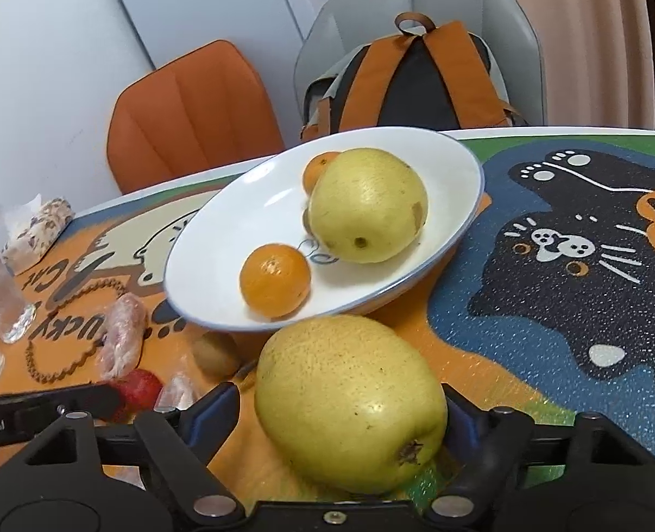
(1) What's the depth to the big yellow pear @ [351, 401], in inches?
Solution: Approx. 4.1 inches.
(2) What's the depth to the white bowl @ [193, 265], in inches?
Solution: Approx. 10.4 inches.
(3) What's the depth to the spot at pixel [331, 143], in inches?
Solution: Approx. 12.8 inches.
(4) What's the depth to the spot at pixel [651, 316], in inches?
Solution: Approx. 5.9 inches.
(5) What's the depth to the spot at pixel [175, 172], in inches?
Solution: Approx. 42.2 inches.
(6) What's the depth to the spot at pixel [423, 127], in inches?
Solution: Approx. 22.0 inches.
